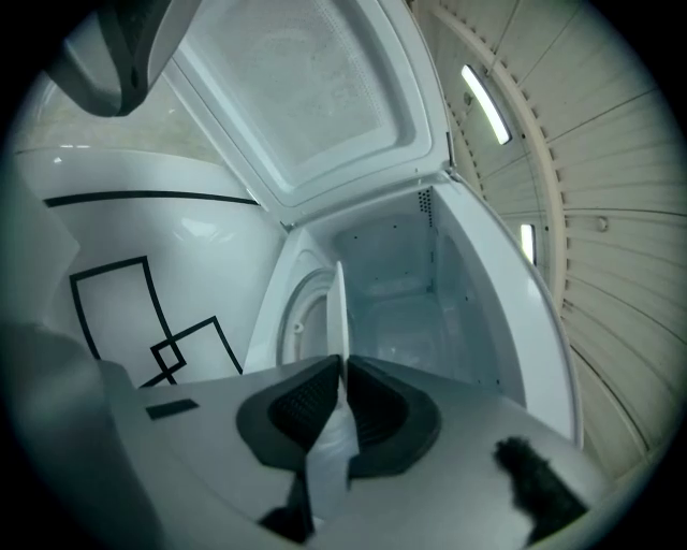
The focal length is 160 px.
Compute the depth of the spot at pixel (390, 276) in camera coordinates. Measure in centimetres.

roughly 33.8 centimetres

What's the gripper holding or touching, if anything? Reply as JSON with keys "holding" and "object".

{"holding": true, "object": "thin white plate-like item, seen edge-on"}

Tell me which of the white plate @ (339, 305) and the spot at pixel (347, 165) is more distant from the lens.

the spot at pixel (347, 165)

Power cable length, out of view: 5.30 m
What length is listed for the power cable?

5.30 m

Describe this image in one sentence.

A fisheye wrist-camera view shows a gripper with dark fingertips in front of an open white microwave on a white surface with black line markings.

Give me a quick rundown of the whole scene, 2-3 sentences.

A white microwave-like appliance stands with its door open, and a gripper with dark pads is at the opening with a thin white item between its fingers. The white surface beside it has black lines forming overlapping box shapes. A pale paneled wall or ceiling with bright lights curves along the right side because of the fisheye lens.

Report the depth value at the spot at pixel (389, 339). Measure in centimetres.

roughly 34.3 centimetres

